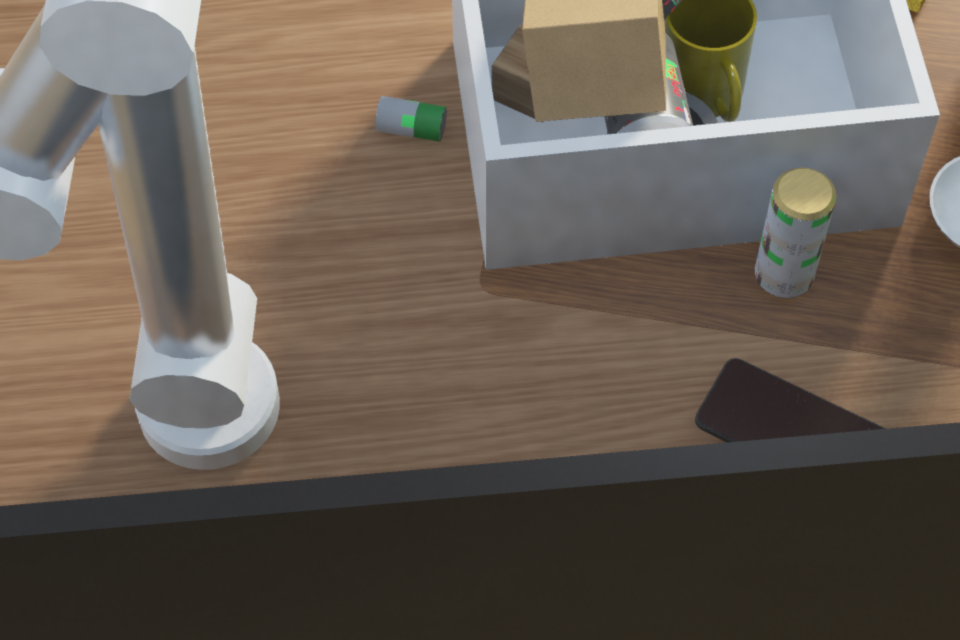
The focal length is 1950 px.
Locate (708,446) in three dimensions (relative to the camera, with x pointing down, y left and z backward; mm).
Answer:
(74, -134, -1142)

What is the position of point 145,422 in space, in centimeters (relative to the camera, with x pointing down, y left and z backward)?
(8.6, 28.0, -163.2)

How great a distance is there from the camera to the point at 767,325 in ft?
5.632

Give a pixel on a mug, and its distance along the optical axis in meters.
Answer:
[714, 66], 1.758 meters

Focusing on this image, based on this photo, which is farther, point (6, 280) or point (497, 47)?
point (497, 47)

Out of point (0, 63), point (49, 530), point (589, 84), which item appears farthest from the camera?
point (0, 63)

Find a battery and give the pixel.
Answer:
(410, 118)

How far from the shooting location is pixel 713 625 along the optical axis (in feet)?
4.407

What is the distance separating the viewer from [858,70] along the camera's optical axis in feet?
5.936

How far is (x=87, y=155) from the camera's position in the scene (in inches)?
71.31

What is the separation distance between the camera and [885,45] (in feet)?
5.616

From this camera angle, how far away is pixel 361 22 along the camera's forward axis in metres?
1.890

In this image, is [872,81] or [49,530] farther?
[872,81]

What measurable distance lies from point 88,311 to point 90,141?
18.5 cm

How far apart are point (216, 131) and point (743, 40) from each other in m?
0.494

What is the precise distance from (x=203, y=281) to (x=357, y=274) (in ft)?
1.034

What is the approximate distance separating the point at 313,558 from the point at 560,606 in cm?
19.2

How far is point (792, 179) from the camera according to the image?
163.3 centimetres

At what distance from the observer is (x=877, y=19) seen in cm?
172.8
